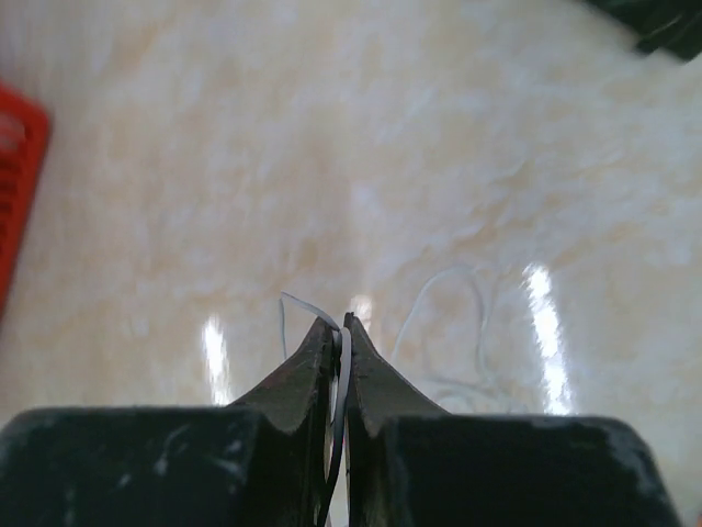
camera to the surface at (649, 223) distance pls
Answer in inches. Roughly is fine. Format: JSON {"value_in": 10}
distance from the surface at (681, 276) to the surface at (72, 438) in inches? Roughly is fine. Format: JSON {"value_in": 12}
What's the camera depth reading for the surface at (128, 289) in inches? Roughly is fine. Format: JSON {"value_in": 12}
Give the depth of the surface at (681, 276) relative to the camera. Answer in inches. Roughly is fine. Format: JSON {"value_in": 10}
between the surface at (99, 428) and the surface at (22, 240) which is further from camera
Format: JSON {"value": "surface at (22, 240)"}
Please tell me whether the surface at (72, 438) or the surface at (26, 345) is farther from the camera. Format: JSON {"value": "surface at (26, 345)"}
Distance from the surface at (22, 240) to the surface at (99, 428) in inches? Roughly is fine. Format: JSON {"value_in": 15}
